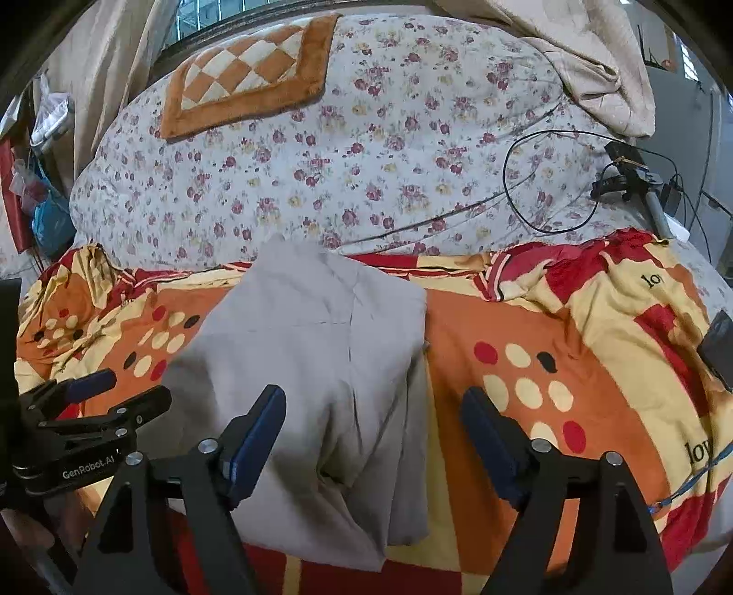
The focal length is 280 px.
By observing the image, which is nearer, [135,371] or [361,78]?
[135,371]

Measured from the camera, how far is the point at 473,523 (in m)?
0.156

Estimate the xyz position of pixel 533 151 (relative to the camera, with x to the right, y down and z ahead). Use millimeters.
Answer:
(313, -314, 413)

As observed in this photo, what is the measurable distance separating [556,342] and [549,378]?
0.067 m

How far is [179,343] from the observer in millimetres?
318

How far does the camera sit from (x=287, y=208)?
1.514ft

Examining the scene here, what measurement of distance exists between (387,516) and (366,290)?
0.617ft

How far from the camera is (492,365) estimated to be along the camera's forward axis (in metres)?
0.272

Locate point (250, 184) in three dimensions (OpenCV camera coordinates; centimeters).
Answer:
(-23.4, -24.8, 46.4)

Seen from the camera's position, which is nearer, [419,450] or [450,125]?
[419,450]

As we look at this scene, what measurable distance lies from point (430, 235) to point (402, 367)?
1.081 feet

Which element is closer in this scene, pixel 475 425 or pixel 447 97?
pixel 475 425

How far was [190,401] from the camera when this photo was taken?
0.601 feet

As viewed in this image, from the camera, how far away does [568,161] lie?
40.8 cm

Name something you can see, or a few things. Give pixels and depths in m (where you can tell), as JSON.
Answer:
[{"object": "orange checked cushion", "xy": [247, 77]}, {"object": "beige cloth", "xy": [595, 60]}, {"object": "small stand", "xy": [637, 182]}, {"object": "floral quilt", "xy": [366, 160], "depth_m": 0.456}]

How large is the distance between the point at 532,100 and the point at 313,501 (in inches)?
27.59

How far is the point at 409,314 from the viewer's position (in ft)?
0.774

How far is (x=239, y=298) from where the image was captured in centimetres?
27.3
